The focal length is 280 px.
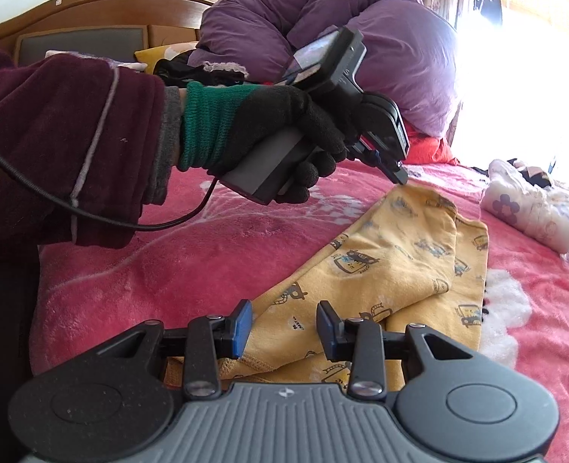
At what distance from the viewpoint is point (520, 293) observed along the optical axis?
214 mm

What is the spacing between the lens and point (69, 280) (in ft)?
0.495

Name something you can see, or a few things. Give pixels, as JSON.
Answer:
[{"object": "maroon sleeve", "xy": [68, 143]}]

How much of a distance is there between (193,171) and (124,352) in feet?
1.008

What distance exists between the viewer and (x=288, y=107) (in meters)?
0.189

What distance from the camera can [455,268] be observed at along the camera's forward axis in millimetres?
234

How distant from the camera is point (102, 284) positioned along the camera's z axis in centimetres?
16.0

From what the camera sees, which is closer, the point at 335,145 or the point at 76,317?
the point at 76,317

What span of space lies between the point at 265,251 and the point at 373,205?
0.533ft

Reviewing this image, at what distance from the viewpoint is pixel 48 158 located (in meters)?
0.108

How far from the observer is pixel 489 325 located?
0.177m

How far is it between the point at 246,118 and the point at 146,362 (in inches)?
6.48

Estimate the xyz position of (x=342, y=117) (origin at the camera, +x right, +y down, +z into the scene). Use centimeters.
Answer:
(4.7, -9.3, 21.5)

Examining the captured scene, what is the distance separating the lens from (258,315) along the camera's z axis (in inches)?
6.18

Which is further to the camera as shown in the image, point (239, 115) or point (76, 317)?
point (239, 115)

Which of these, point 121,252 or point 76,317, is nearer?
point 76,317

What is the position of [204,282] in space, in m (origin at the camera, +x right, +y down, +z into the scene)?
(-0.054, 0.034, 0.183)

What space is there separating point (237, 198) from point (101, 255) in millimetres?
155
